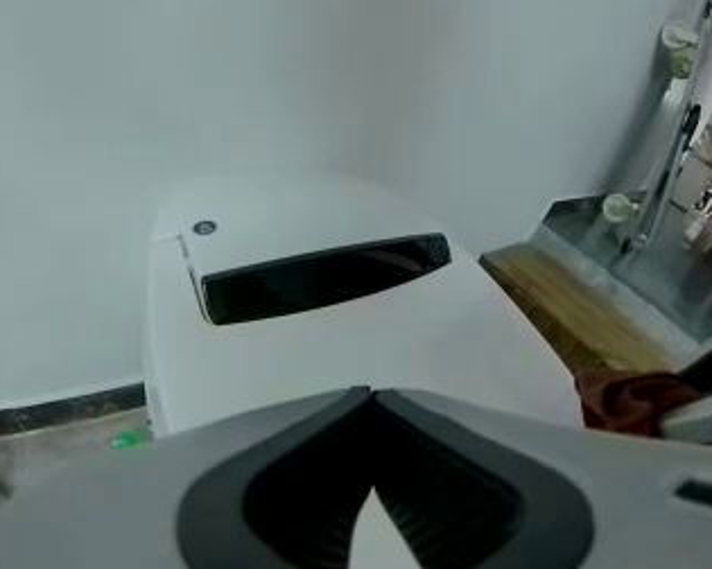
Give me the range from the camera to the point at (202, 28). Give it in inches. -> Approx. 11.2 inches.
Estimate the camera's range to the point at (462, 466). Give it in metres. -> Approx. 0.072 metres.
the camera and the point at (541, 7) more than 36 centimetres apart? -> Yes.
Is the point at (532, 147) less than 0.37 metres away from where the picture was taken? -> No.
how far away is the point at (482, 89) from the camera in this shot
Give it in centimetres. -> Approx. 56.8 centimetres.
